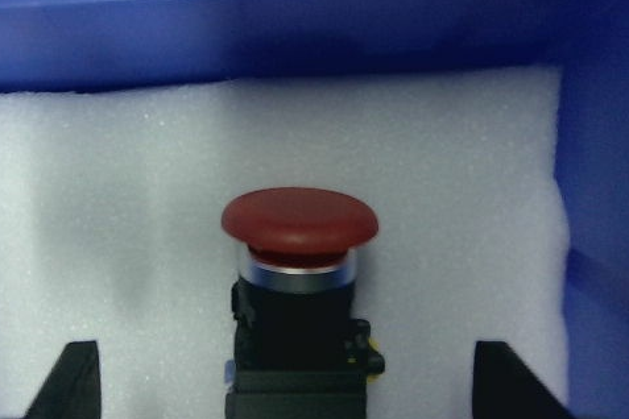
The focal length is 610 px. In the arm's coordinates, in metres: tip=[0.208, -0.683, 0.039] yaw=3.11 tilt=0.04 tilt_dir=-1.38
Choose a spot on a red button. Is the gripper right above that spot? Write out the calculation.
Red button: pixel (301, 227)
Going straight down, the gripper lands at: (292, 353)
Gap right in the image ≈ 0.002 m
Gap up in the image ≈ 0.038 m
Image right, in the arm's axes = (cos(yaw), sin(yaw)) = (cos(3.11), sin(3.11)) = (-1.000, 0.032)
Image up, in the arm's axes = (-sin(yaw), cos(yaw)) = (-0.032, -1.000)
Move = gap right · image right + gap up · image up = 0.002 · (-1.000, 0.032) + 0.038 · (-0.032, -1.000) = (-0.003, -0.038) m
Target = tip + move = (0.208, -0.683) + (-0.003, -0.038) = (0.205, -0.721) m
Distance to move = √((-0.003)² + (-0.038)²) = 0.038 m
Lined up (within 0.02 m)? 0.038 ≥ 0.02, so no
